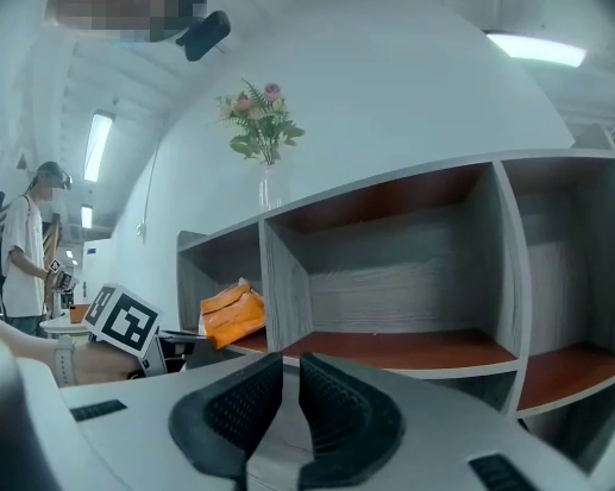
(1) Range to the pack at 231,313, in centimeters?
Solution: 30.0 cm
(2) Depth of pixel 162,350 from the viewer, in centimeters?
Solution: 17.1 cm
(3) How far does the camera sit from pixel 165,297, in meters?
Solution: 0.732 m
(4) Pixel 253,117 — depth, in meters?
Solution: 0.309 m
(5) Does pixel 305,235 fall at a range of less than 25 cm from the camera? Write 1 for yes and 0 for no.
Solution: 0
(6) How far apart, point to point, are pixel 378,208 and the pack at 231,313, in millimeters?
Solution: 312 mm
